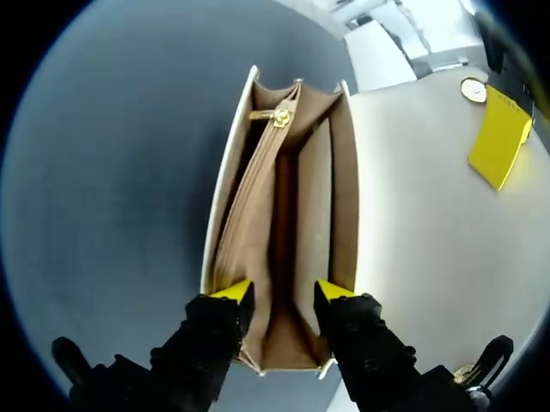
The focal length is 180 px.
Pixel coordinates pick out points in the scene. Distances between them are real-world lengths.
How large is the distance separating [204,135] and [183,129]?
0.024 meters

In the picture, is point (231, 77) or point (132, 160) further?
point (231, 77)

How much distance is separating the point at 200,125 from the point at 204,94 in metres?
0.041

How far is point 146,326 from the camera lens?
0.119 meters

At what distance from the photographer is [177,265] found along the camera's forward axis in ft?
0.485

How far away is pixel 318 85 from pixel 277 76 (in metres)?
0.094

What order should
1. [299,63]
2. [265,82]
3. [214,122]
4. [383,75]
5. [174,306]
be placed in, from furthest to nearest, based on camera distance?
1. [383,75]
2. [299,63]
3. [265,82]
4. [214,122]
5. [174,306]

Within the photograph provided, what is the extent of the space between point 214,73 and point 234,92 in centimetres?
3.9

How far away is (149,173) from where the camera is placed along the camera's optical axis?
0.132m

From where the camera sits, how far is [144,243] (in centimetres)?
12.9

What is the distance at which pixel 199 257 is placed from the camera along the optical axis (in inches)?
6.37

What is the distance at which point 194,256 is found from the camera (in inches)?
6.24

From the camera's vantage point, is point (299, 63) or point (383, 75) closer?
point (299, 63)

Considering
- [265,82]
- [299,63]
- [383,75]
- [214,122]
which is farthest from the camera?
[383,75]

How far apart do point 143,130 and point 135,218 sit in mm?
84

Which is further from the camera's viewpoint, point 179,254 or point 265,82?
point 265,82

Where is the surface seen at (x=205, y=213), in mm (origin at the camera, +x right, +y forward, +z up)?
(-76, 166, 0)

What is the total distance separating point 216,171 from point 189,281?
114 millimetres

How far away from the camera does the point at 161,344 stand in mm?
125

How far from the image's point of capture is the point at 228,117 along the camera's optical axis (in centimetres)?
17.7

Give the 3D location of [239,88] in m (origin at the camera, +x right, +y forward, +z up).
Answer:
(-0.055, 0.182, 0.154)

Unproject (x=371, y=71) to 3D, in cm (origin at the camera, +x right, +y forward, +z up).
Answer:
(21.7, 31.0, 35.1)

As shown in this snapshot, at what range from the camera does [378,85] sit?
11.88 inches
